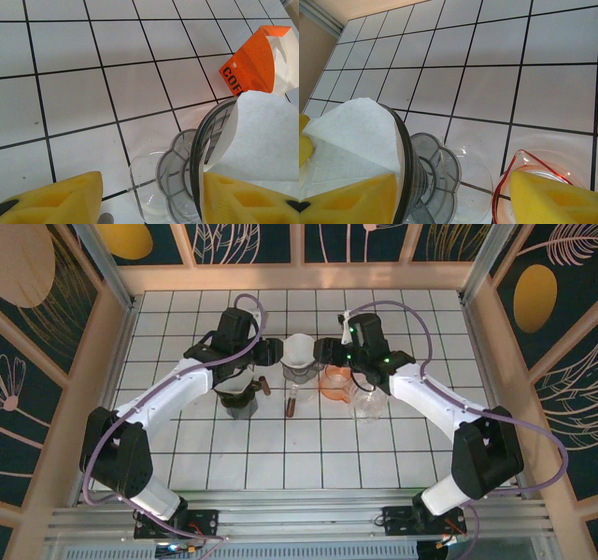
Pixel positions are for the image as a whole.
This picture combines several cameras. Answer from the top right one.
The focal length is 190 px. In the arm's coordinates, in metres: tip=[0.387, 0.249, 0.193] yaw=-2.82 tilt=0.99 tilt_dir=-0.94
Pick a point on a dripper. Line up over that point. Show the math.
Dripper: pixel (432, 177)
Going straight down, the gripper lands at: (511, 194)
Gap right in the image: about -0.049 m
Gap up in the image: about 0.012 m
Image right, in the arm's axes = (cos(yaw), sin(yaw)) = (cos(-2.82), sin(-2.82)) = (-0.949, -0.316)
Image up, in the arm's axes = (-sin(yaw), cos(yaw)) = (0.316, -0.949)
Move = gap right * image right + gap up * image up = -0.049 * (-0.949, -0.316) + 0.012 * (0.316, -0.949) = (0.050, 0.004) m
Target = tip + move = (0.387, 0.249) + (0.050, 0.004) = (0.437, 0.253) m
Distance to move = sqrt(0.050^2 + 0.004^2) = 0.050 m
Already lined up (within 0.02 m)? 0.050 >= 0.02, so no
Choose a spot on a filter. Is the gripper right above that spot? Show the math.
Filter: pixel (355, 135)
Going straight down, the gripper lands at: (511, 194)
Gap right in the image: about -0.067 m
Gap up in the image: about 0.033 m
Image right, in the arm's axes = (cos(yaw), sin(yaw)) = (cos(-2.82), sin(-2.82)) = (-0.949, -0.316)
Image up, in the arm's axes = (-sin(yaw), cos(yaw)) = (0.316, -0.949)
Move = gap right * image right + gap up * image up = -0.067 * (-0.949, -0.316) + 0.033 * (0.316, -0.949) = (0.074, -0.010) m
Target = tip + move = (0.387, 0.249) + (0.074, -0.010) = (0.461, 0.239) m
Distance to move = sqrt(0.074^2 + (-0.010)^2) = 0.075 m
Lined up (within 0.02 m)? 0.075 >= 0.02, so no
